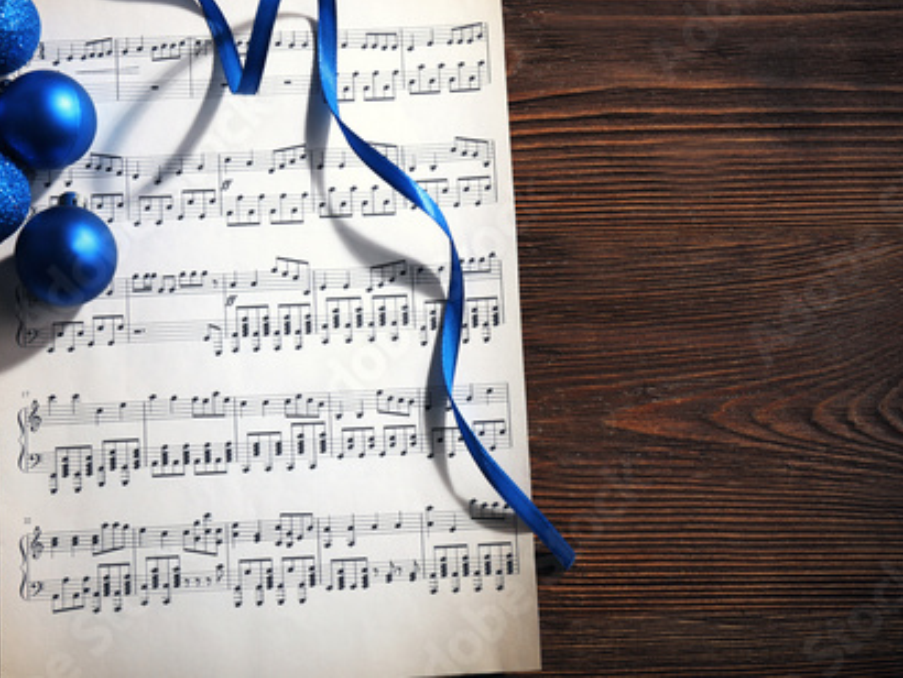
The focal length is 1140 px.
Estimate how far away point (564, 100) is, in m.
0.471
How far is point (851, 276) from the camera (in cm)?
47.1
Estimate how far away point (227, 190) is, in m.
0.467
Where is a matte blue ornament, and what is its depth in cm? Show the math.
Position in the image: (64, 254)
Endpoints: (64, 194), (67, 304)
Apparent size = sqrt((67 - 64)**2 + (304 - 194)**2) = 110 px
True size ~ 4.2 cm
Distance from the camera = focal length * true size / apparent size = 1140 * 4.2 / 110 = 43.5 cm
